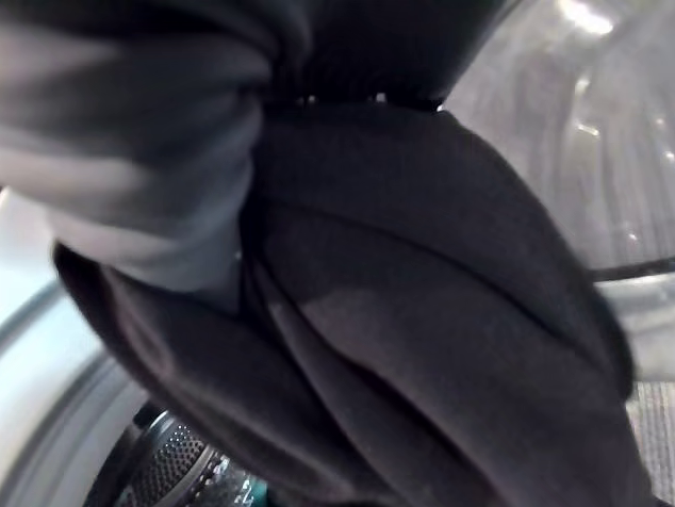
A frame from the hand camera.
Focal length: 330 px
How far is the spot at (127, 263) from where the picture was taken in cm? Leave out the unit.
7
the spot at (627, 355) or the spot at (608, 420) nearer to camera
spot at (608, 420)
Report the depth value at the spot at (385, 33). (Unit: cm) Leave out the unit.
7
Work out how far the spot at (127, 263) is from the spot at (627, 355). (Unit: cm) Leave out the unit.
14
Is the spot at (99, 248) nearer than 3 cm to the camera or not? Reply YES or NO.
NO.
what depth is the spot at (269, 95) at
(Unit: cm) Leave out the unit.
7
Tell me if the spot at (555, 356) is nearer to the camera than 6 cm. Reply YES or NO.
NO.
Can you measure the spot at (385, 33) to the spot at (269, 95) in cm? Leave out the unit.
3
